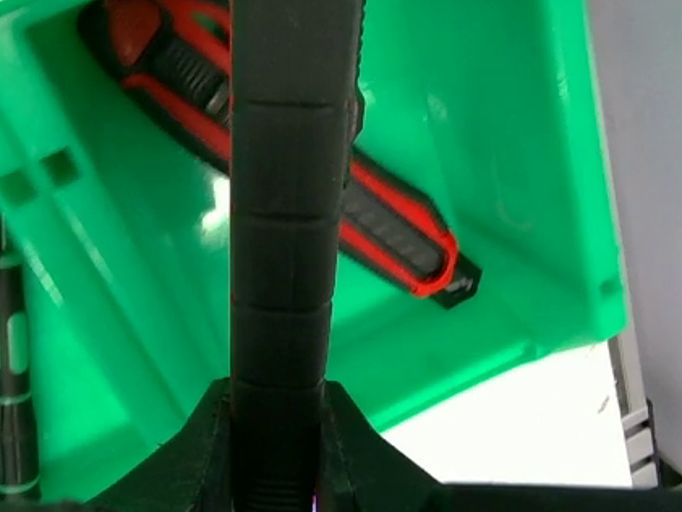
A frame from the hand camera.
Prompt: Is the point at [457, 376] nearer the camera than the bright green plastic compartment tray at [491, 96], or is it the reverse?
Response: bright green plastic compartment tray at [491, 96]

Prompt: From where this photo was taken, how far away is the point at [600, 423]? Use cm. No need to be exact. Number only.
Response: 32

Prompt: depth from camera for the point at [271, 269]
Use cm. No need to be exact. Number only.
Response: 10

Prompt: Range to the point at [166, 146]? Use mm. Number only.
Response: 193

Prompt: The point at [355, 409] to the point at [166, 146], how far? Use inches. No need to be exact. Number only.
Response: 4

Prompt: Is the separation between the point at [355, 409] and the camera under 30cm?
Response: Yes.

